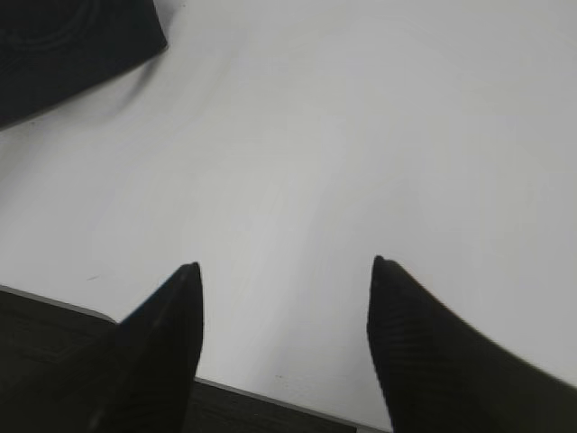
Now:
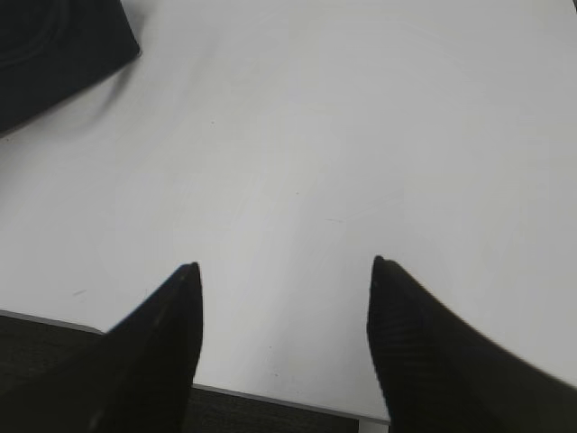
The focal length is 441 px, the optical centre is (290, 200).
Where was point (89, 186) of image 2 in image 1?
[108, 174]
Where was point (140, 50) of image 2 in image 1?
[167, 44]
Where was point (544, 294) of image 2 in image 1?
[556, 317]
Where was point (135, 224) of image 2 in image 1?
[151, 215]
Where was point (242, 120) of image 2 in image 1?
[263, 120]
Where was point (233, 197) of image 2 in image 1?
[249, 195]
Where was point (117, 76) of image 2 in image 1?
[144, 67]
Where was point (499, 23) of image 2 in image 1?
[529, 40]
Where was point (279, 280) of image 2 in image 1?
[288, 282]
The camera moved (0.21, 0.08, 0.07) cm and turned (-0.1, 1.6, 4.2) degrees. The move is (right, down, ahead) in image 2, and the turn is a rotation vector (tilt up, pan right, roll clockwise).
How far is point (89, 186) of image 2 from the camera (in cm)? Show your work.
Match in image 1: (108, 174)
Lens distortion: small
Without the rotation = (108, 174) rotated by (0.1, -1.6, -4.2) degrees = (92, 187)
Parallax in x = 92 - 89 = 3 px, too small to triangulate
Estimated depth: about 41.1 cm
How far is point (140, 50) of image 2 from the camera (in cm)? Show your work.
Match in image 1: (167, 44)
Lens distortion: small
Without the rotation = (167, 44) rotated by (0.1, -1.6, -4.2) degrees = (142, 52)
Parallax in x = 142 - 140 = 2 px, too small to triangulate
Estimated depth: about 51.5 cm
